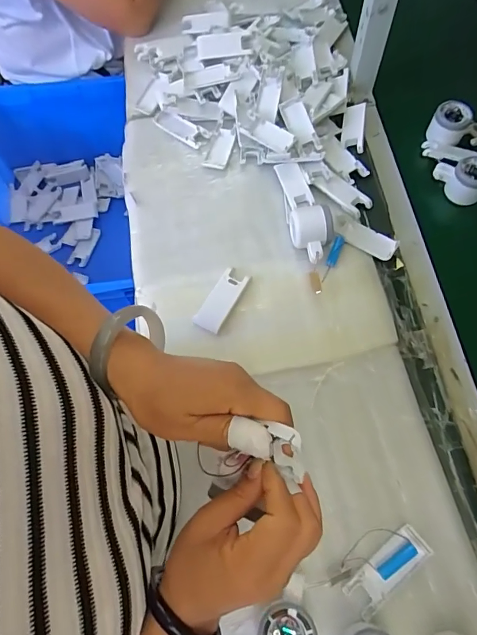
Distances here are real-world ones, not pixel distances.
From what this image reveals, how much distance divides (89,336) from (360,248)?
1.469 ft

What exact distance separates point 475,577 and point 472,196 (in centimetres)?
53.5

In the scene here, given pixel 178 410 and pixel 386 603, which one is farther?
pixel 386 603

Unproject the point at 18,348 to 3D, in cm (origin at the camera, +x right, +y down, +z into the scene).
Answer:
(-12.4, 1.7, 23.5)

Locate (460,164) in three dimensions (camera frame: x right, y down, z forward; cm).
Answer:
(34.6, -23.8, 63.5)

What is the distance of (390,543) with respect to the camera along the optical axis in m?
0.459

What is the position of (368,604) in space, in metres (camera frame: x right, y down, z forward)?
(0.141, 0.312, 0.437)

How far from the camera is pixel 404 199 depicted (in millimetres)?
740

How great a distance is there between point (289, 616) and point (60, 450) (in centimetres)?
31.3

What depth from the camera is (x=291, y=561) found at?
245mm

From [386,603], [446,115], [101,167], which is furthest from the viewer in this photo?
[101,167]

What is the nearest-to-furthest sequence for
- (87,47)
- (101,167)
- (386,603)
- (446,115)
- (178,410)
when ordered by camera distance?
1. (178,410)
2. (386,603)
3. (446,115)
4. (87,47)
5. (101,167)

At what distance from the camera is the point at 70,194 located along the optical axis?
1029 mm

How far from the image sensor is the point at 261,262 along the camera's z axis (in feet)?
2.010

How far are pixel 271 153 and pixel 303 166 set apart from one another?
5.7cm

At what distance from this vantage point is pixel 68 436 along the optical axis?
0.248 meters

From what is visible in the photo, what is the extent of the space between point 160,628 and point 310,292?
0.420m

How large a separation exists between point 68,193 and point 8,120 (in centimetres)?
18.7

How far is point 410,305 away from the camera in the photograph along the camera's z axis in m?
0.584

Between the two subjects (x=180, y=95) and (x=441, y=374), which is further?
(x=180, y=95)

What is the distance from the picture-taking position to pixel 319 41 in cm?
78.2

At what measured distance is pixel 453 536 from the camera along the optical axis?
459 millimetres

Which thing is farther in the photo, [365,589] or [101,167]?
[101,167]
